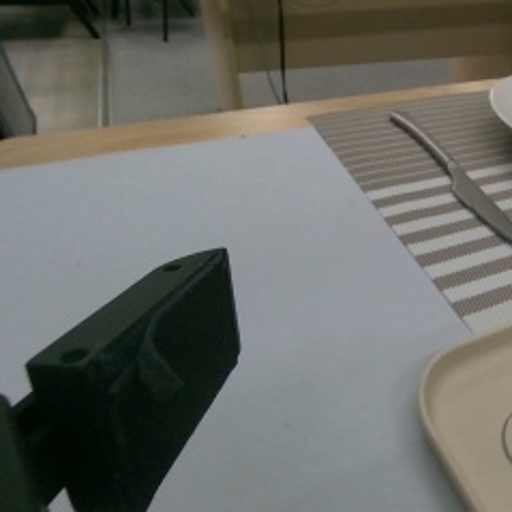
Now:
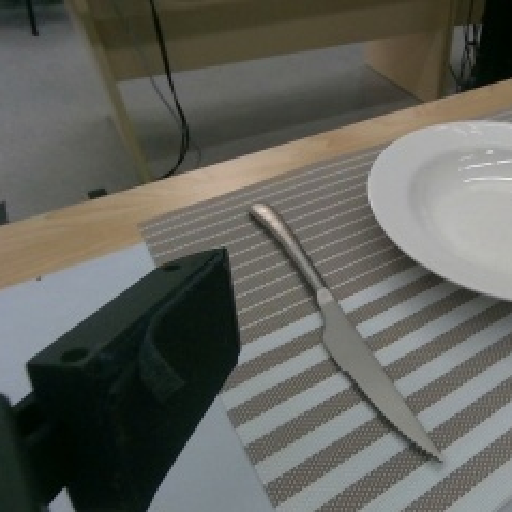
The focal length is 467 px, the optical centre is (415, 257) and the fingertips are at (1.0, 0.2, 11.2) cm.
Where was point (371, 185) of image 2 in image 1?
[492, 98]
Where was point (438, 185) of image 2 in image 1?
out of view
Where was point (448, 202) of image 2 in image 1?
out of view
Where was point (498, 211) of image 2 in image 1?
out of view
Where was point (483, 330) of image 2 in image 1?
out of view
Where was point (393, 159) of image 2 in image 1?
[508, 86]
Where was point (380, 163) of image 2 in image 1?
[498, 86]
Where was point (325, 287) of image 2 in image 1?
[453, 161]
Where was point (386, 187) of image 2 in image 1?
[505, 99]
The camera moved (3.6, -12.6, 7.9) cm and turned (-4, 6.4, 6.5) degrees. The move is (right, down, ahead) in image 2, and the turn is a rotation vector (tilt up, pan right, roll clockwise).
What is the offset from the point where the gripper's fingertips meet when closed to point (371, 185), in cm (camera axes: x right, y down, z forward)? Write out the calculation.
Match in image 1: (492, 98)
Lens distortion: small
Without the rotation = (492, 98) rotated by (4, -6.4, -6.5) degrees = (420, 58)
Disparity in y = 58 - 185 = -127 px
Pixels from centre = 58 - 257 = -199 px
Depth = (focal length * move down - pixels from centre * move ahead) / disparity = (467 * (-12.6) - (-199) * 7.9) / (-127) = (-5884.2 - (-1572.1)) / (-127) = -4312.1 / (-127) = 34.0 cm
Right of the camera = (x - centre x) * depth / focal length = (371 - 415) * 34.0 / 467 = -3.2 cm
Down from the camera = (y - centre y) * depth / focal length = (185 - 257) * 34.0 / 467 = -5.2 cm
From the fingertips = (right, down, depth) - fingertips = (-3.2, -5.2, 34.0) - (1.0, 0.2, 11.2) = (-4.2, -5.4, 22.8) cm
If I closed now, would that point be between the fingertips? no
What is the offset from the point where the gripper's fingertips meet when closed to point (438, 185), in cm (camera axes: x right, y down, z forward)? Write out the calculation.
Match in image 1: out of view, so can't triangulate
Depth by eye ~ 37.4 cm
Right of the camera = (x - centre x) * depth / focal length = (438 - 415) * 37.4 / 467 = 1.8 cm
Down from the camera = (y - centre y) * depth / focal length = (185 - 257) * 37.4 / 467 = -5.8 cm
From the fingertips = (right, down, depth) - fingertips = (1.8, -5.8, 37.4) - (1.0, 0.2, 11.2) = (0.8, -6.0, 26.2) cm
If I closed now, would that point be between the fingertips? no
